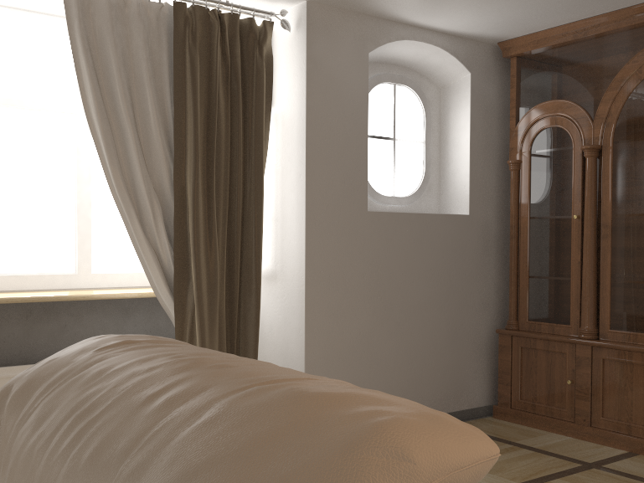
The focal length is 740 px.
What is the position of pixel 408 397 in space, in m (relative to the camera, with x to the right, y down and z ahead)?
(0.49, 0.89, 4.23)

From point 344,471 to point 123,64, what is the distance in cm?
302

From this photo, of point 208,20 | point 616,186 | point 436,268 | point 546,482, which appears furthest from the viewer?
point 436,268

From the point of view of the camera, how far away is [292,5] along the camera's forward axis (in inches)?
153

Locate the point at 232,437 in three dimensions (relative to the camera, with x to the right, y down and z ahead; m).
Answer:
(-0.10, 0.21, 0.79)

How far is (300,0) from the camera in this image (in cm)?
380

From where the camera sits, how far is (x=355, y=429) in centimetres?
76

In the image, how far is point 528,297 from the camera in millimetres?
4434

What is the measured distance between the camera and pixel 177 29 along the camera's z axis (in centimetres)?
349

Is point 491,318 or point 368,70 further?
point 491,318

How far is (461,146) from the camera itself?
458cm

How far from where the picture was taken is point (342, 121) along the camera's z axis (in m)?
3.94

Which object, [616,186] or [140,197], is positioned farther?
[616,186]

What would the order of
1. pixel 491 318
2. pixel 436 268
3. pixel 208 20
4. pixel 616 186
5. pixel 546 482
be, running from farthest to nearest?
pixel 491 318 → pixel 436 268 → pixel 616 186 → pixel 208 20 → pixel 546 482

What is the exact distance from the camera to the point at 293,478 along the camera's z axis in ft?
2.31

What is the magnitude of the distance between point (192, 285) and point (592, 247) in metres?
2.17

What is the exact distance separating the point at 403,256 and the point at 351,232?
40 cm

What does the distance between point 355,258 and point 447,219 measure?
733 mm

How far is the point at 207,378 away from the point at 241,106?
2863 millimetres

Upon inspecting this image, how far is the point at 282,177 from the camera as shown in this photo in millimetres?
3970

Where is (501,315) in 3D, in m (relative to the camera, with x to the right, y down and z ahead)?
(1.13, 0.47, 4.70)

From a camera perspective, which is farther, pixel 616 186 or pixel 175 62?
pixel 616 186

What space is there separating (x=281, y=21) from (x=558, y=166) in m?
1.77
